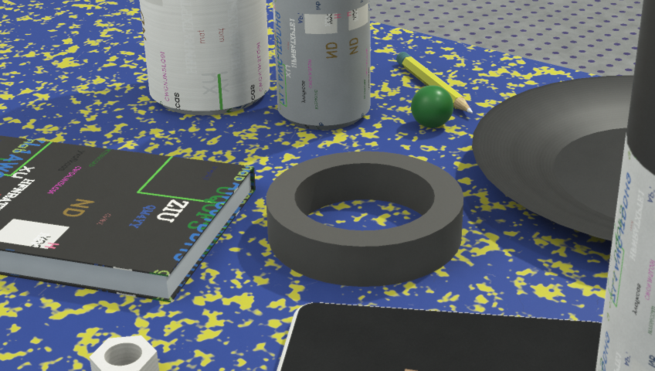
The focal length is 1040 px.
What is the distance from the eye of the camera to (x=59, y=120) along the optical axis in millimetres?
718

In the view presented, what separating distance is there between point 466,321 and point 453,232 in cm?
6.9

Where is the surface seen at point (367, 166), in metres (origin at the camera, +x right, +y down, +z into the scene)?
(0.023, -0.011, 0.599)

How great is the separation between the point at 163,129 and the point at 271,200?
0.17 meters

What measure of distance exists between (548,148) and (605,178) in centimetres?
4.6

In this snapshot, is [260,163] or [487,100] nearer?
[260,163]

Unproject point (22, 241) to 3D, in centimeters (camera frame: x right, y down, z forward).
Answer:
(-15.9, 2.9, 54.3)

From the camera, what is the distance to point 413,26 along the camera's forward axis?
10.887 ft

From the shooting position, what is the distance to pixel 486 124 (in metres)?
0.65

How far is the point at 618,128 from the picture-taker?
67.8cm

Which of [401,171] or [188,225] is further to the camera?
[401,171]

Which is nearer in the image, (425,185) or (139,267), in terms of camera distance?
(139,267)

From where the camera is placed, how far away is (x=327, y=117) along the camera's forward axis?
684 millimetres

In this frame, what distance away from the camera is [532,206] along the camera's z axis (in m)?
0.56

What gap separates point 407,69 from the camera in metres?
0.78

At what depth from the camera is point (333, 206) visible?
0.60m

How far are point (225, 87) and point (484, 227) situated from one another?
22.2 cm
